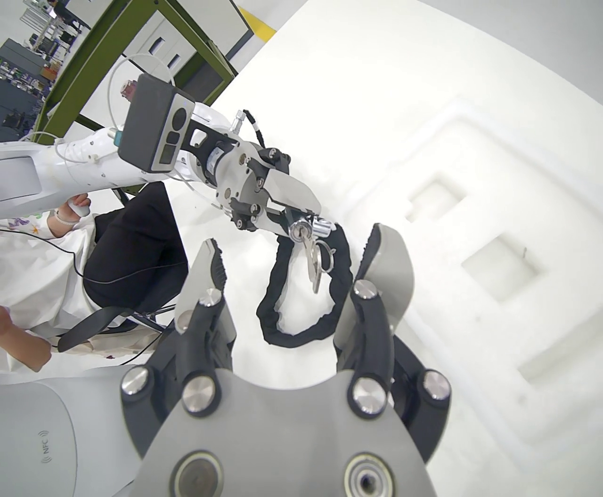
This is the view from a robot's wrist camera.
Where along the depth axis is the cylinder at (301, 230), counting from the camera? -> The depth is 182 millimeters.
Where along the depth axis is the spot at pixel (189, 372), counting from the camera? -> The depth is 62 millimeters.
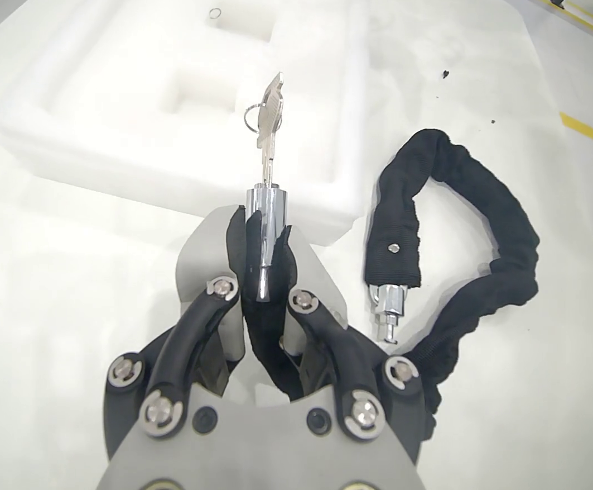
Where along the depth axis is the silver key at (270, 112), counting from the camera? -> The depth is 126 millimeters.
Where along the depth axis is the chrome pin at (389, 310), counting from the camera? -> The depth is 169 millimeters.
